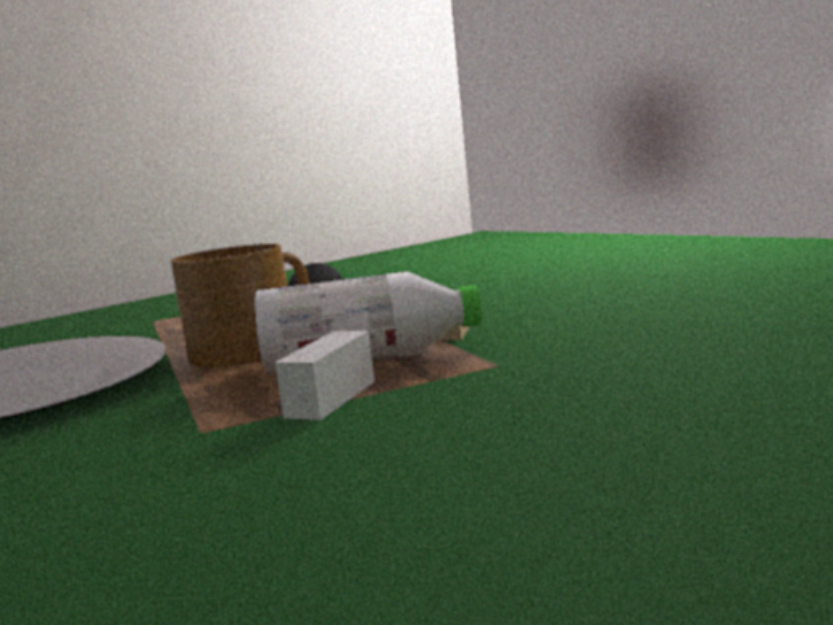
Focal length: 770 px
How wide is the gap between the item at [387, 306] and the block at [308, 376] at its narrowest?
~1.3 cm
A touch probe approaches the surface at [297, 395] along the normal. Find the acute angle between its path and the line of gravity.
~90 deg
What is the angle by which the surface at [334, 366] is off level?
~90 deg
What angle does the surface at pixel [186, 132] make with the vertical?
~0 deg
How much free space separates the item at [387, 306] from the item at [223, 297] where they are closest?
~1.3 cm
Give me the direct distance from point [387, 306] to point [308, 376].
~10.8 cm
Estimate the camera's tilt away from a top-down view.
~78 deg
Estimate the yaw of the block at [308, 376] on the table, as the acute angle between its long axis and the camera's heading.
~24 deg
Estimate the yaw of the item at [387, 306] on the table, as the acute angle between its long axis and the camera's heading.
~85 deg
